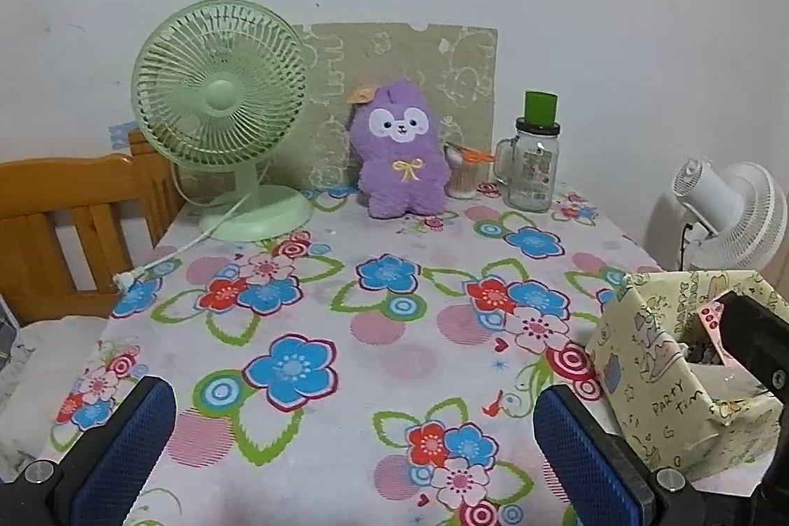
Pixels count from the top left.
Width-wise, the purple plush toy near (403, 174) comes in at 12 centimetres.
Between the green lid near (541, 107) and the green desk fan near (220, 78), the distance is 45 centimetres.
From where the picture was taken, the green lid near (541, 107) is about 57 centimetres away.
